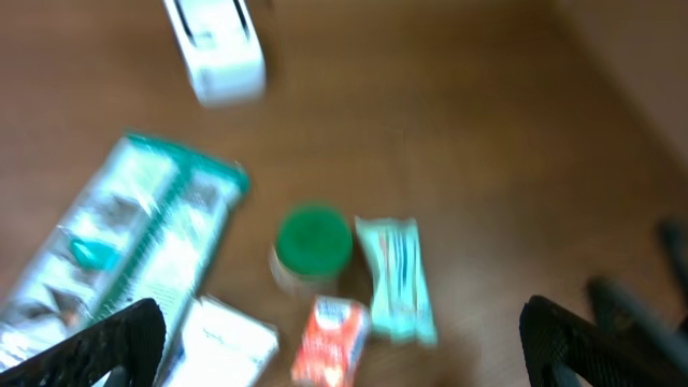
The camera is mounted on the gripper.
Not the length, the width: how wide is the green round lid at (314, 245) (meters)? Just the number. 0.065
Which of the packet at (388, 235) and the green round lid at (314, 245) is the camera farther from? packet
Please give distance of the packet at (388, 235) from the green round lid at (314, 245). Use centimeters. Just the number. 10.2
